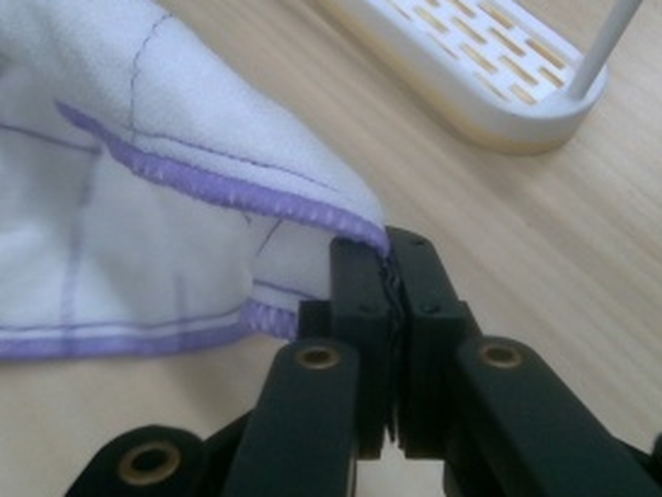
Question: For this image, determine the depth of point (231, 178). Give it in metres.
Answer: Approximately 0.106 metres

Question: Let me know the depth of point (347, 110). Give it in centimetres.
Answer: Approximately 23.9 centimetres

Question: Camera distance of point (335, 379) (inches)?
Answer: Approximately 2.6 inches

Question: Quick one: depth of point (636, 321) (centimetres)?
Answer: Approximately 19.6 centimetres

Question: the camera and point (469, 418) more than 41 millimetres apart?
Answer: Yes

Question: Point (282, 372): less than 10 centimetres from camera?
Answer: Yes

